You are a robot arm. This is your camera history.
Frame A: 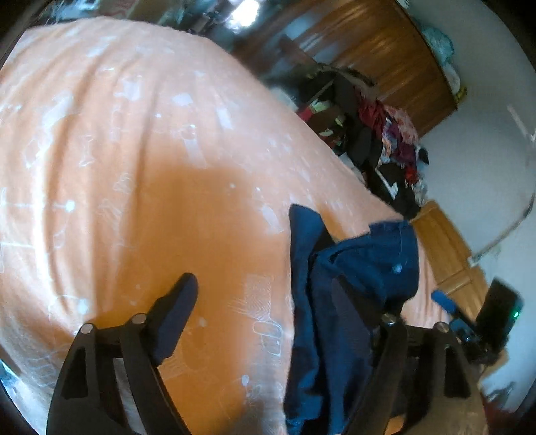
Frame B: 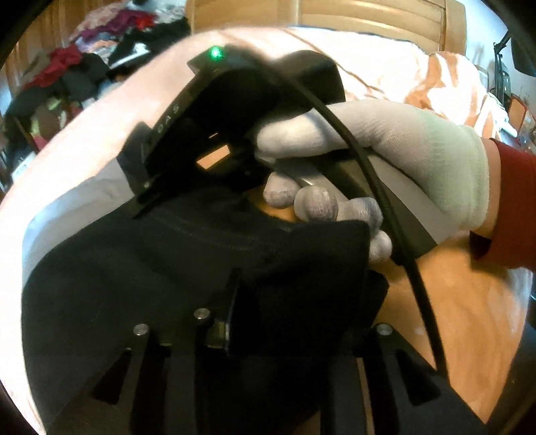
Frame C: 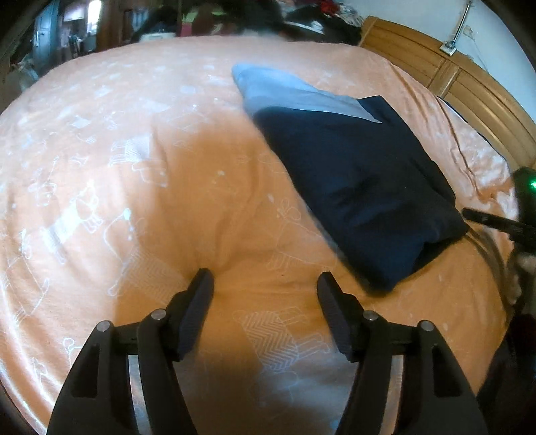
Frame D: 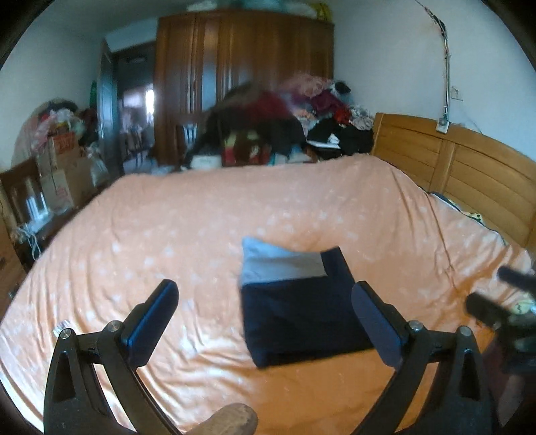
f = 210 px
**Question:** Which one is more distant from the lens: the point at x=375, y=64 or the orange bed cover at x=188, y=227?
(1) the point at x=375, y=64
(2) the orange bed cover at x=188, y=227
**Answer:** (1) the point at x=375, y=64

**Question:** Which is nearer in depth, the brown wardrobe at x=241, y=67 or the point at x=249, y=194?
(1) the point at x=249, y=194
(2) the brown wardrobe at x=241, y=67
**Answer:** (1) the point at x=249, y=194

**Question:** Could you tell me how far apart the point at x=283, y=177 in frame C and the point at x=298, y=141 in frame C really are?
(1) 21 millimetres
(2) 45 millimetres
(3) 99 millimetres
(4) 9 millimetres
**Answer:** (2) 45 millimetres

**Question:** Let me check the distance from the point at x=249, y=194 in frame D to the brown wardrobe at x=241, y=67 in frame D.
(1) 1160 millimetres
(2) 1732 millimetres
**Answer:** (2) 1732 millimetres

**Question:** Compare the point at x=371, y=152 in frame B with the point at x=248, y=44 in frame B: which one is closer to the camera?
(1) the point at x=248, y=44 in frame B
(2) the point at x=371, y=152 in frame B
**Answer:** (2) the point at x=371, y=152 in frame B

